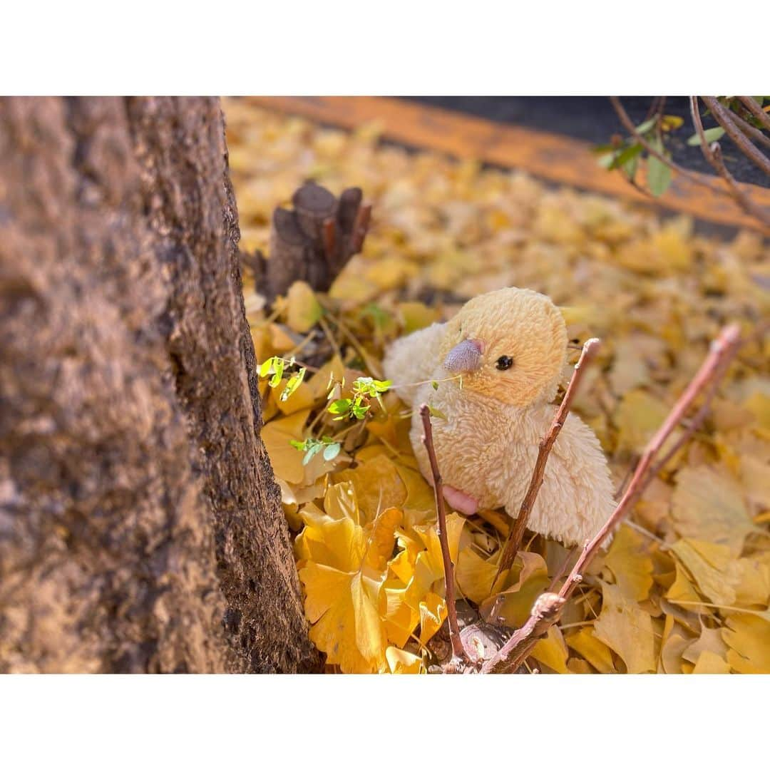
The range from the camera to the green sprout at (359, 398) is 50.2 cm.
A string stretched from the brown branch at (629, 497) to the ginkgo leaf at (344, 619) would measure 19.2 cm.
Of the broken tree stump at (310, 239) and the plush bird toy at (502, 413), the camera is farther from the broken tree stump.
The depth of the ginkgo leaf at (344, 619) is 54.6 cm.
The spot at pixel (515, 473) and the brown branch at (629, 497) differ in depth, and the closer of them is the brown branch at (629, 497).
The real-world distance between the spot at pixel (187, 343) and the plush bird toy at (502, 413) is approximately 21.1 cm.
